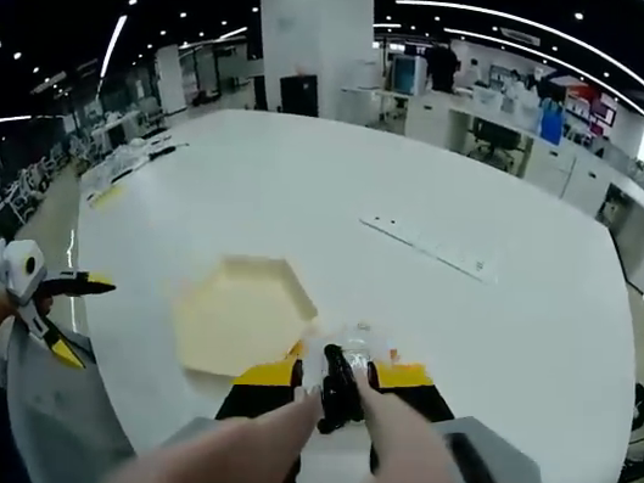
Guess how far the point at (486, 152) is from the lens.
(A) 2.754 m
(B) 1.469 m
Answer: A
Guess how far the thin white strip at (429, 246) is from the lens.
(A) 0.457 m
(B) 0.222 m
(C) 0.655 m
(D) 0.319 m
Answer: A
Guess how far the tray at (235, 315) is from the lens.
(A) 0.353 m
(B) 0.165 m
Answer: A
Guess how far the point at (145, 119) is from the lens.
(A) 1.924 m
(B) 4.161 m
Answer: B
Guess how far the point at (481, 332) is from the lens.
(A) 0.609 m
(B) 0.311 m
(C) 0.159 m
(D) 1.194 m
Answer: B
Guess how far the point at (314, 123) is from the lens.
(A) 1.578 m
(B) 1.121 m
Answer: B
